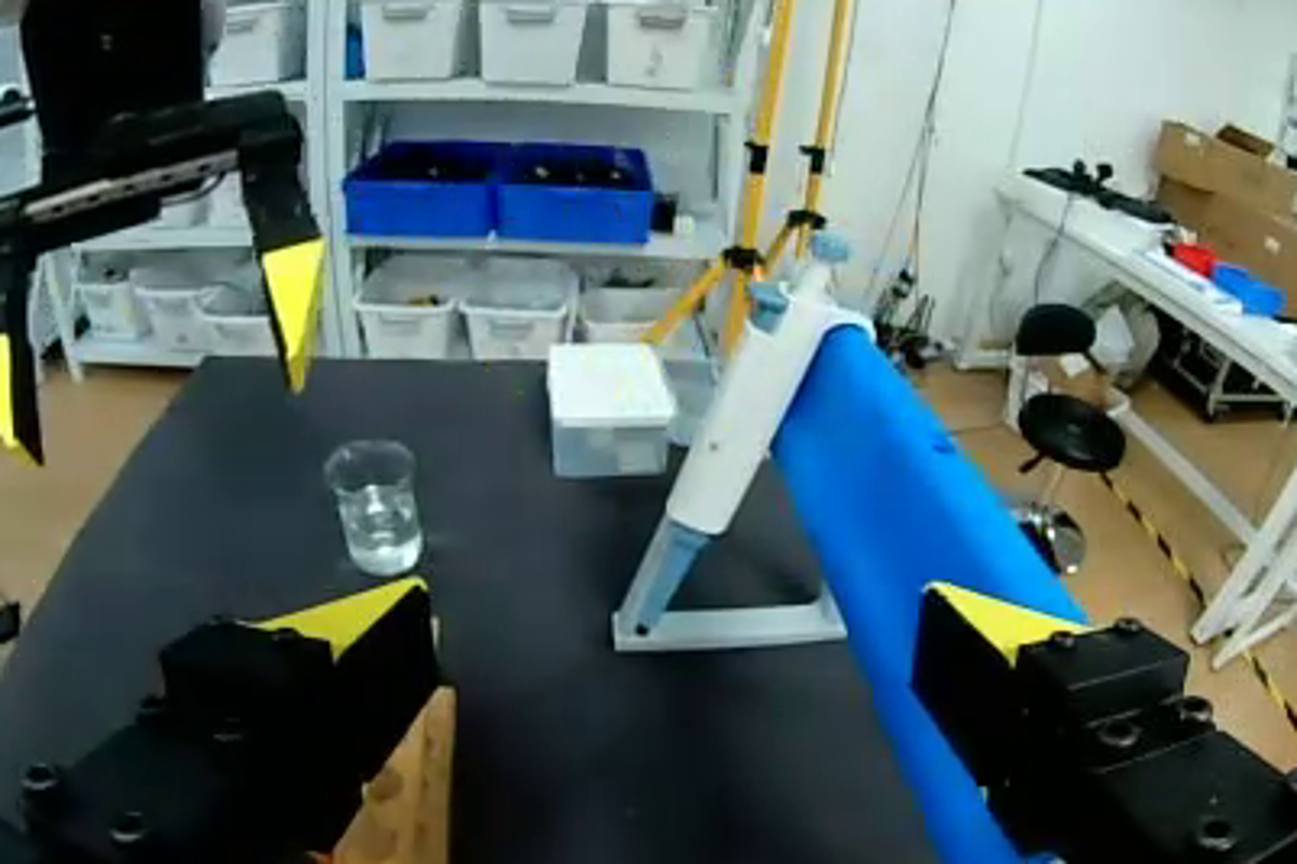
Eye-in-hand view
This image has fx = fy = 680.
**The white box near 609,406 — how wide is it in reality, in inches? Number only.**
4.2

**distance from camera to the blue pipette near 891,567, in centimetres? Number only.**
20.0

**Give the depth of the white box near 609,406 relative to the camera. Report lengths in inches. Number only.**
23.0

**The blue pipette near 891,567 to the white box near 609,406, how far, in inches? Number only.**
15.9

